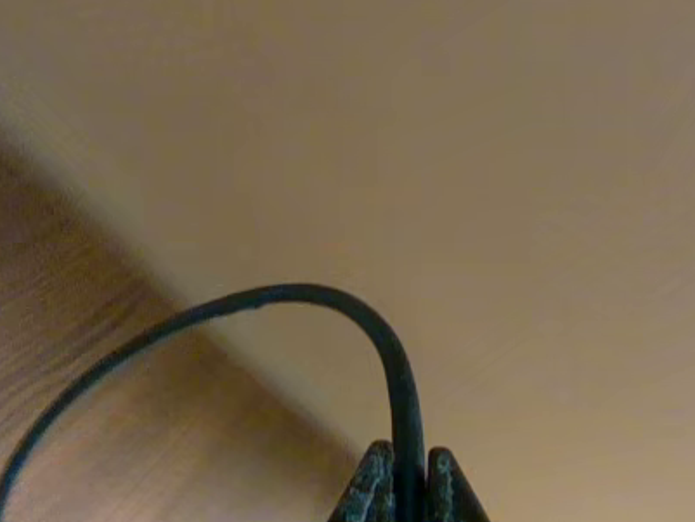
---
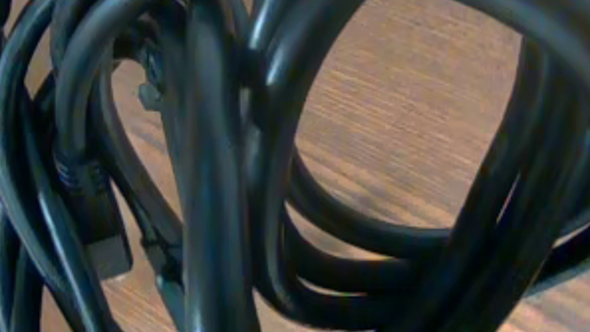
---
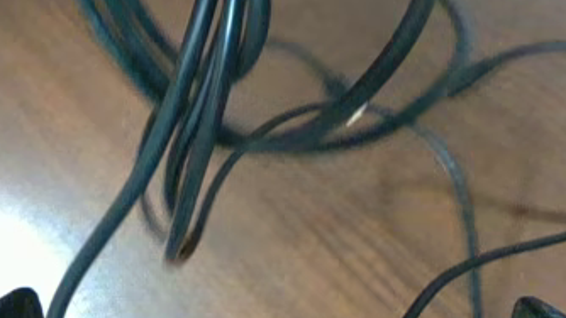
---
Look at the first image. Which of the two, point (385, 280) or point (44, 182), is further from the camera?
point (44, 182)

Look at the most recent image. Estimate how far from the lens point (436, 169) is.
around 15.4 inches

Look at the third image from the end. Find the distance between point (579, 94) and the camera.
around 10.4 inches

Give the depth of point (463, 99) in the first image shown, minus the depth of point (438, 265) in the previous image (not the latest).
7.5 inches

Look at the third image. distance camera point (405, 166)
around 15.8 inches

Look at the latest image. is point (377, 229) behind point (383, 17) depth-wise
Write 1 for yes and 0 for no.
0

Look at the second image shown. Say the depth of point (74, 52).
around 4.0 inches

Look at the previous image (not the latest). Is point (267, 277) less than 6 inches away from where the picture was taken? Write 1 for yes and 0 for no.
1

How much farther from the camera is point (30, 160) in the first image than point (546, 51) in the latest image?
2.4 inches

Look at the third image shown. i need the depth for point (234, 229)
around 16.7 inches

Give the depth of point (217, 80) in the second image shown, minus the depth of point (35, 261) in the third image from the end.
-13.7 inches

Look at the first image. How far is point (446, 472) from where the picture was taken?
around 3.1 inches

